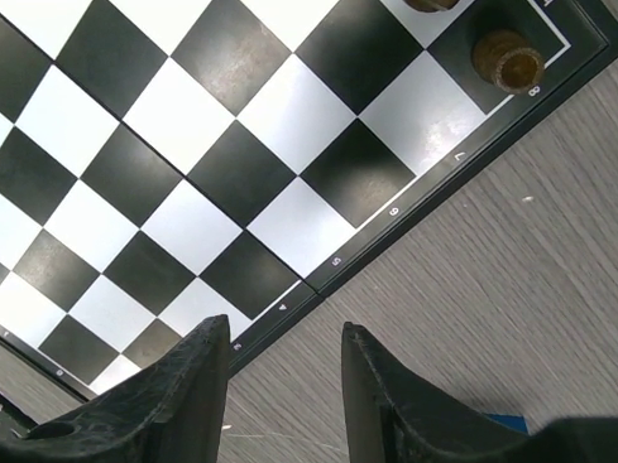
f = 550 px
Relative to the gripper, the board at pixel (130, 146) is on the left.
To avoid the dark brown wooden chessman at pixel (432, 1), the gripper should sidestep left.
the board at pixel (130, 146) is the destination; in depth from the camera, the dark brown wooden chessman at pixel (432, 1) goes farther
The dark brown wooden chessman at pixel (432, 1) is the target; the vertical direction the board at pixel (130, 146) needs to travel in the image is up.
